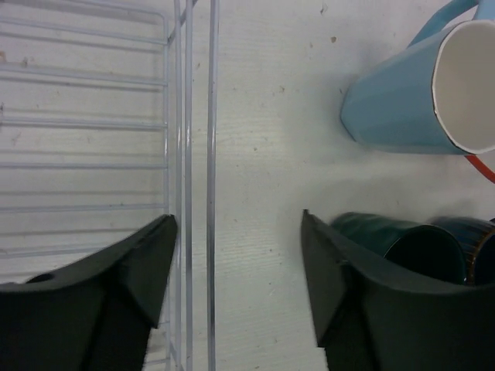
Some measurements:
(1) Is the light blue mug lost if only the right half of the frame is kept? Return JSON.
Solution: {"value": "no"}
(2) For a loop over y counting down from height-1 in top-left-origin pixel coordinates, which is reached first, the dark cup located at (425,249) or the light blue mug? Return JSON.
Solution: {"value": "the dark cup"}
